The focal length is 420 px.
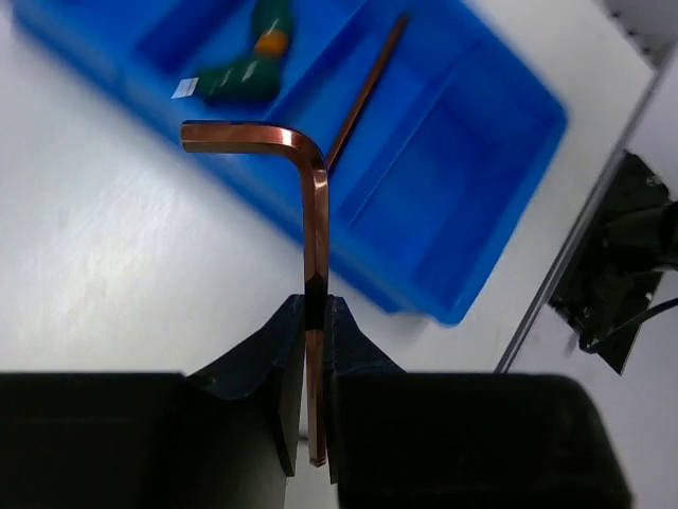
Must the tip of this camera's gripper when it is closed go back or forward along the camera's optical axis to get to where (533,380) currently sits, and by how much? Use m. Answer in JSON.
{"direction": "back", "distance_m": 0.115}

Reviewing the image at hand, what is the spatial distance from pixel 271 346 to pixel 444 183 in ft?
0.992

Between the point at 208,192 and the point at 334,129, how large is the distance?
112 mm

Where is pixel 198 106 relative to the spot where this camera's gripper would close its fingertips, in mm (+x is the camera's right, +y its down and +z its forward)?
(-66, -98, 73)

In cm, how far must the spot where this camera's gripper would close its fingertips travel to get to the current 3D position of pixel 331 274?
17.6

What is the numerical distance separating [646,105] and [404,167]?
326 mm

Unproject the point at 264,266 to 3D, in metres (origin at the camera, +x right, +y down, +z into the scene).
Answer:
(-0.050, 0.006, 0.310)

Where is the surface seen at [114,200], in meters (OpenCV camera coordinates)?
(-0.147, -0.039, 0.281)

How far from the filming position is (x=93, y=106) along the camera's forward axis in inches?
11.10

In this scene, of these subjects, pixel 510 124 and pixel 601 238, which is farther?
pixel 601 238

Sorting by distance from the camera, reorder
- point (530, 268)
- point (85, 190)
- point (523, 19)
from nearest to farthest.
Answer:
point (85, 190) < point (530, 268) < point (523, 19)

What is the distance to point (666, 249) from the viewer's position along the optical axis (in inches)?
13.83

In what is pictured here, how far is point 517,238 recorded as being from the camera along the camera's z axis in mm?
390

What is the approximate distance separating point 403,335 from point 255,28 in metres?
0.257

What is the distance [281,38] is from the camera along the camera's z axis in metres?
0.294

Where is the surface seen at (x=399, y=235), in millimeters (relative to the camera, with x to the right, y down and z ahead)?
(57, -19, 345)

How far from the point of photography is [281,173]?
31.5cm

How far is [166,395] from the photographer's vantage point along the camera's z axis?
34mm

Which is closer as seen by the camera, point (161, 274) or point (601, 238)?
point (161, 274)

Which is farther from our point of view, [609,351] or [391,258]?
[609,351]

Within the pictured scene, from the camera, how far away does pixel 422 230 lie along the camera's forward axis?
35.3 cm

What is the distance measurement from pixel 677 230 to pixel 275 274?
13.07 inches

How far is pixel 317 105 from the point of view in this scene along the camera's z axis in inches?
13.03

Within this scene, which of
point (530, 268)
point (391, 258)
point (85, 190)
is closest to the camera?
point (85, 190)

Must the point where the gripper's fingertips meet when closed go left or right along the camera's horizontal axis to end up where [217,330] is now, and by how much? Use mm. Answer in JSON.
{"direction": "left", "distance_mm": 75}

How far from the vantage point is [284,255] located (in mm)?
316

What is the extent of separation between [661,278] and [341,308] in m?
0.479
